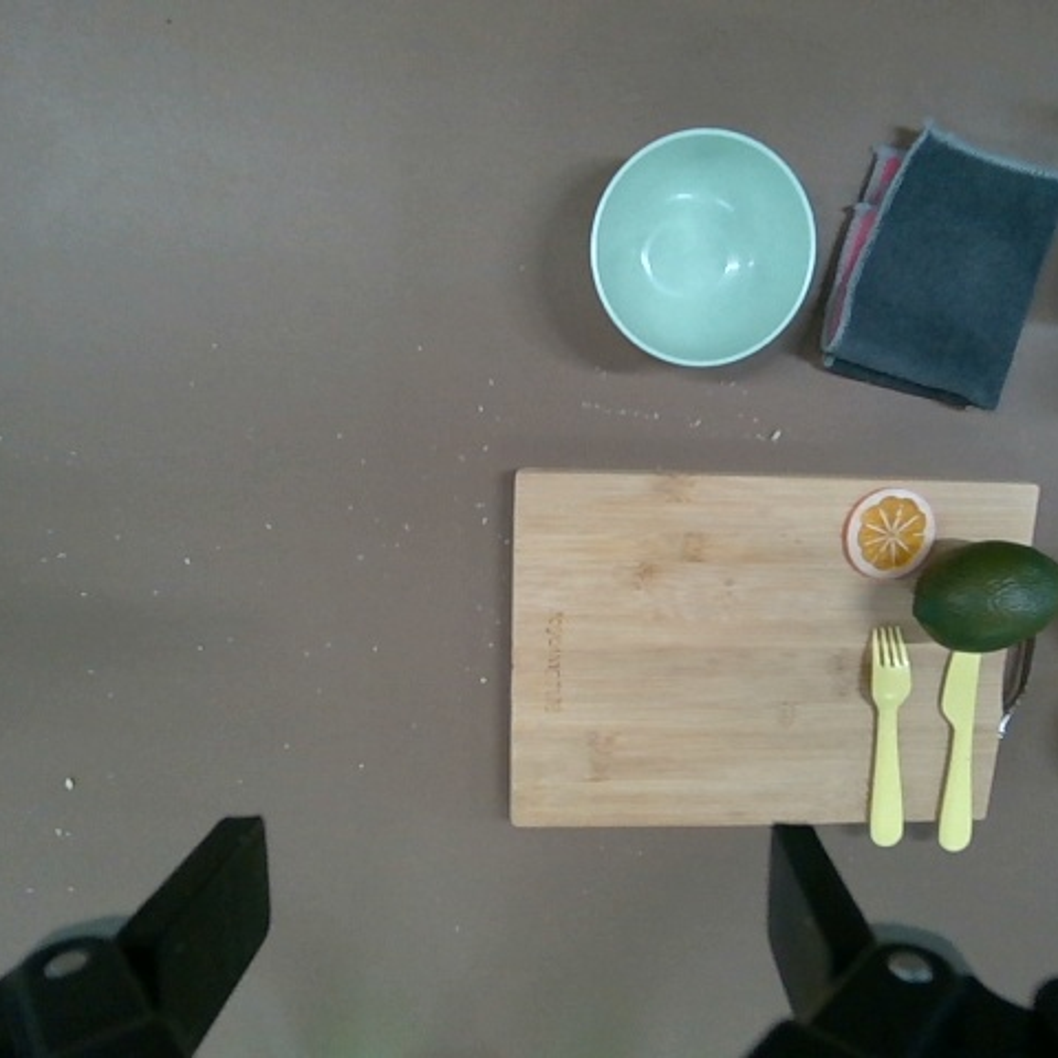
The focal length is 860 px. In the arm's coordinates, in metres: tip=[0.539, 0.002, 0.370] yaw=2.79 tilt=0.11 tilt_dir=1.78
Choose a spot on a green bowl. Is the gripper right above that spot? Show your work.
Green bowl: pixel (704, 245)
Spot straight below the gripper: (523, 508)
Gap right in the image ≈ 0.106 m
Gap up in the image ≈ 0.151 m
Image right, in the arm's axes = (cos(yaw), sin(yaw)) = (cos(2.79), sin(2.79)) = (-0.939, 0.344)
Image up, in the arm's axes = (-sin(yaw), cos(yaw)) = (-0.344, -0.939)
Move = gap right × image right + gap up × image up = 0.106 × (-0.939, 0.344) + 0.151 × (-0.344, -0.939) = (-0.151, -0.105) m
Target = tip + move = (0.539, 0.002) + (-0.151, -0.105) = (0.388, -0.103) m
Distance to move = √((-0.151)² + (-0.105)²) = 0.184 m
Lined up (within 0.02 m)? 0.184 ≥ 0.02, so no
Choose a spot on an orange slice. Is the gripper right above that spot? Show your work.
Orange slice: pixel (889, 532)
Spot straight below the gripper: (523, 508)
Gap right in the image ≈ 0.225 m
Gap up in the image ≈ -0.019 m
Image right, in the arm's axes = (cos(yaw), sin(yaw)) = (cos(2.79), sin(2.79)) = (-0.939, 0.344)
Image up, in the arm's axes = (-sin(yaw), cos(yaw)) = (-0.344, -0.939)
Move = gap right × image right + gap up × image up = 0.225 × (-0.939, 0.344) + (-0.019) × (-0.344, -0.939) = (-0.205, 0.095) m
Target = tip + move = (0.539, 0.002) + (-0.205, 0.095) = (0.334, 0.097) m
Distance to move = √((-0.205)² + 0.095²) = 0.226 m
Lined up (within 0.02 m)? 0.226 ≥ 0.02, so no
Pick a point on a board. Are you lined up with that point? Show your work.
Board: pixel (732, 640)
Spot straight below the gripper: (523, 508)
Gap right in the image ≈ 0.130 m
Gap up in the image ≈ -0.088 m
Image right, in the arm's axes = (cos(yaw), sin(yaw)) = (cos(2.79), sin(2.79)) = (-0.939, 0.344)
Image up, in the arm's axes = (-sin(yaw), cos(yaw)) = (-0.344, -0.939)
Move = gap right × image right + gap up × image up = 0.130 × (-0.939, 0.344) + (-0.088) × (-0.344, -0.939) = (-0.092, 0.127) m
Target = tip + move = (0.539, 0.002) + (-0.092, 0.127) = (0.447, 0.129) m
Distance to move = √((-0.092)² + 0.127²) = 0.157 m
Lined up (within 0.02 m)? 0.157 ≥ 0.02, so no
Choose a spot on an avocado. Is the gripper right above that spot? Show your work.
Avocado: pixel (990, 594)
Spot straight below the gripper: (523, 508)
Gap right in the image ≈ 0.264 m
Gap up in the image ≈ -0.045 m
Image right, in the arm's axes = (cos(yaw), sin(yaw)) = (cos(2.79), sin(2.79)) = (-0.939, 0.344)
Image up, in the arm's axes = (-sin(yaw), cos(yaw)) = (-0.344, -0.939)
Move = gap right × image right + gap up × image up = 0.264 × (-0.939, 0.344) + (-0.045) × (-0.344, -0.939) = (-0.232, 0.133) m
Target = tip + move = (0.539, 0.002) + (-0.232, 0.133) = (0.307, 0.135) m
Distance to move = √((-0.232)² + 0.133²) = 0.267 m
Lined up (within 0.02 m)? 0.267 ≥ 0.02, so no
